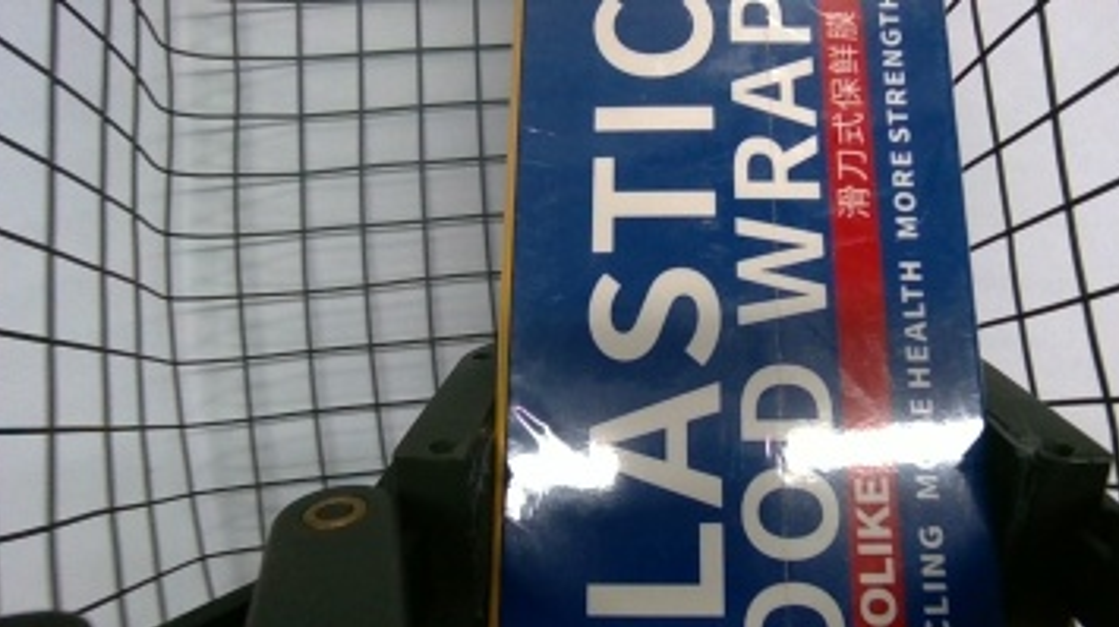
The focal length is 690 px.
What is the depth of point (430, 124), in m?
0.158
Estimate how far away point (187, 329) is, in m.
0.150
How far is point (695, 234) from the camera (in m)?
0.073
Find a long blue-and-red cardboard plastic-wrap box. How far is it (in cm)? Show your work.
Location: (742, 379)
Edges: (505, 378), (981, 378)
Apparent span = 981 − 505 = 476 px
Actual span ≈ 4.9 cm
Depth = focal length × actual span / apparent span = 690 × 4.9 / 476 = 7.1 cm
